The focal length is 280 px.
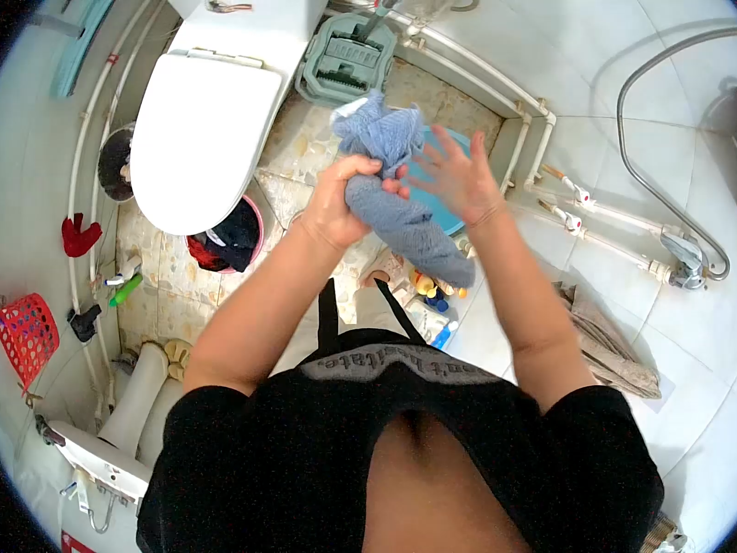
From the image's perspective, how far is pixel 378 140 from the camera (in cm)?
23.7

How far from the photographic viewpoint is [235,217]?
0.845 metres

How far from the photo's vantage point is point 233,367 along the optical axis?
0.699ft

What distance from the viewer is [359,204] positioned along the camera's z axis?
245 millimetres

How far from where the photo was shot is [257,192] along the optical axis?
0.941 m

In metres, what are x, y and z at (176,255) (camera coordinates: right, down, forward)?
(-0.768, -0.073, 0.939)

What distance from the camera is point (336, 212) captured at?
26.5 cm

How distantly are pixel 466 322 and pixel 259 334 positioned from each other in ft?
2.821

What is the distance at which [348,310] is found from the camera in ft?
3.884

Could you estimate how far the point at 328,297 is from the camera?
0.486 m

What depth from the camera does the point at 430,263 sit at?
10.83 inches

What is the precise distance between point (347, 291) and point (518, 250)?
0.908 m

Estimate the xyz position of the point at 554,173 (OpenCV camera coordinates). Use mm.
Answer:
(451, -250, 546)

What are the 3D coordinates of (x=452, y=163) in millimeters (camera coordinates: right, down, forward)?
(110, -149, 340)
